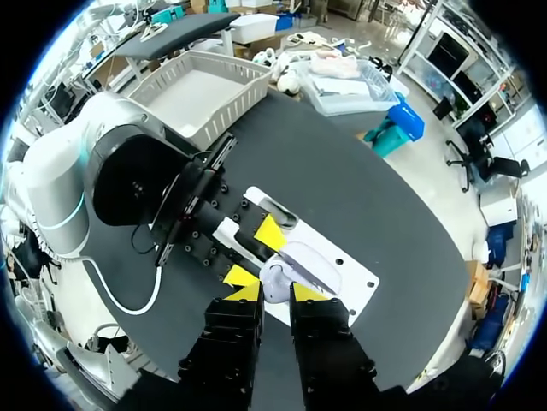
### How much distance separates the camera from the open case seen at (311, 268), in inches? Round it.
4 inches.

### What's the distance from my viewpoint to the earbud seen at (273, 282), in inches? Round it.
4 inches.

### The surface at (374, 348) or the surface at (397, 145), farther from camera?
The surface at (397, 145).

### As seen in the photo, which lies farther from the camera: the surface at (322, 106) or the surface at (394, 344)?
The surface at (322, 106).

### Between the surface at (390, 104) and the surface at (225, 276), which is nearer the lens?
The surface at (225, 276).

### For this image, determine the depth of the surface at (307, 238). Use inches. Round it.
12 inches.

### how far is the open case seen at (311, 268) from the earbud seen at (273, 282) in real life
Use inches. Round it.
1 inch.

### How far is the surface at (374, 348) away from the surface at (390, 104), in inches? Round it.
29 inches.

